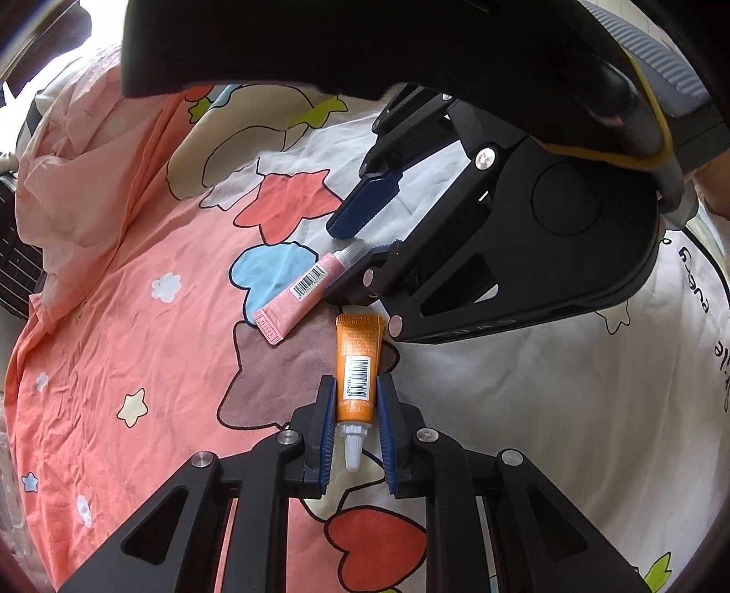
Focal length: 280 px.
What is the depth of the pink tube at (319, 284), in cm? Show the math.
True size ≈ 7.4 cm
Opposite edges: (261, 332), (362, 249)
Size in the image = √((362 - 261)² + (332 - 249)²) = 131 px
Distance = focal length · true size / size in the image = 280 · 7.4 / 131 = 15.8 cm
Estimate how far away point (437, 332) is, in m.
0.073
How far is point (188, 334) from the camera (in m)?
0.160
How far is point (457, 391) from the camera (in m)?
0.118
